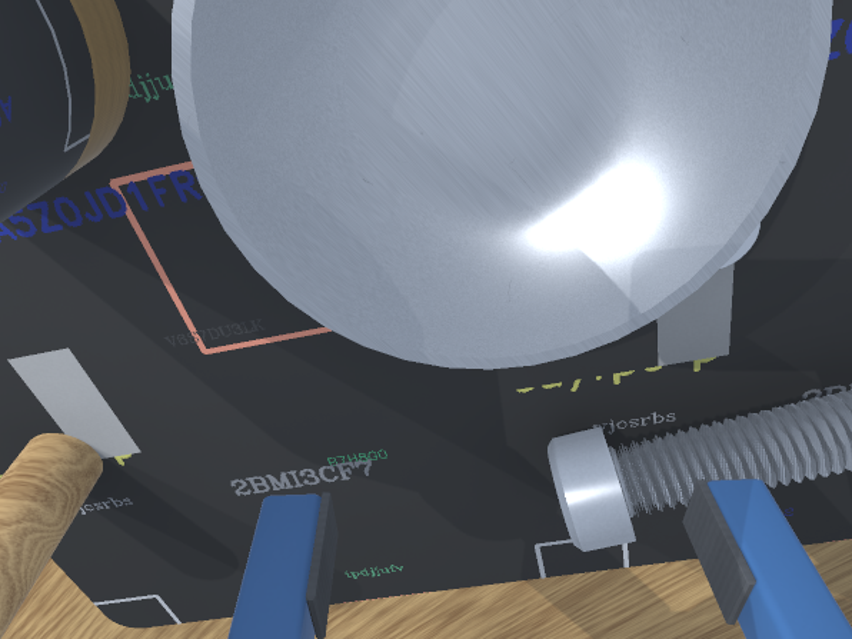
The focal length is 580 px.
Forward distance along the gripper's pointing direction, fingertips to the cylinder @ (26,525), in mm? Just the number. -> 25
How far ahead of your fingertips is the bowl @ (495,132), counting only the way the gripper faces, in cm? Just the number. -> 5.0
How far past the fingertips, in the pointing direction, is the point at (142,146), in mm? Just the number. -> 56
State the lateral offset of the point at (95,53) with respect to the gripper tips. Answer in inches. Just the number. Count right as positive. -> -3.0
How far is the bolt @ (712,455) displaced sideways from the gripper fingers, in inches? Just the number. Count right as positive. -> +2.3
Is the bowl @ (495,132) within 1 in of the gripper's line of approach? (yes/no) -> no
